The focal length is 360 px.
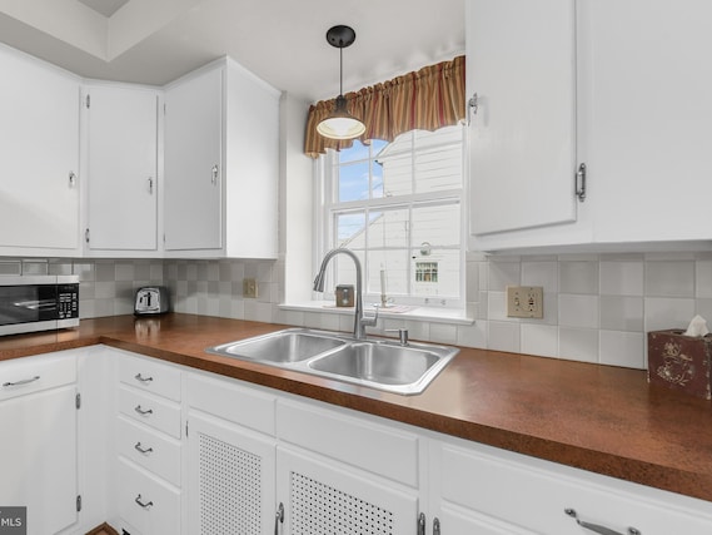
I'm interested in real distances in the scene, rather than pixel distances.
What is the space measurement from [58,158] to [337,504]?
6.46ft

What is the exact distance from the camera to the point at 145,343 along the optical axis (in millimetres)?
1430

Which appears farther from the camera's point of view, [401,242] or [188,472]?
[401,242]

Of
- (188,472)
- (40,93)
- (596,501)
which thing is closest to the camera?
(596,501)

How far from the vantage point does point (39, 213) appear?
1.63 m

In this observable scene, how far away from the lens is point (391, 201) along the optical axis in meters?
1.95

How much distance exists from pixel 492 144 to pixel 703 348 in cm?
75

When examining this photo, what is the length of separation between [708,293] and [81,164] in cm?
262

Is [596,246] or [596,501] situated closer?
[596,501]

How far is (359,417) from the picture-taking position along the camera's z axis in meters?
0.95

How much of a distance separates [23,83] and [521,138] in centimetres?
210

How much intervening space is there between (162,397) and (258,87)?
1.54m

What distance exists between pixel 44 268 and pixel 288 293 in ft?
4.48

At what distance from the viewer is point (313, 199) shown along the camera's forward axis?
7.09ft

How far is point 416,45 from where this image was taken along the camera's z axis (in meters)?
1.58

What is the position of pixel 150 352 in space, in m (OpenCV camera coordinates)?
(-0.81, 0.34, 1.39)

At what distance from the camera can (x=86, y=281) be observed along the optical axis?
6.93ft

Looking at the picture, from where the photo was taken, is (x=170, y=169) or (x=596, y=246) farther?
(x=170, y=169)

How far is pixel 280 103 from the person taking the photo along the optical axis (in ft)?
6.56

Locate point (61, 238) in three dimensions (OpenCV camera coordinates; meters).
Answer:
(-1.46, -0.14, 1.72)

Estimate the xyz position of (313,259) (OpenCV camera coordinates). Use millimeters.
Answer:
(-260, -45, 2158)

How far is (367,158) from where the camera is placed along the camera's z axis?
2048 mm

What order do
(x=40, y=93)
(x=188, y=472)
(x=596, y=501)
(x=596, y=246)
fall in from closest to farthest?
(x=596, y=501) < (x=596, y=246) < (x=188, y=472) < (x=40, y=93)
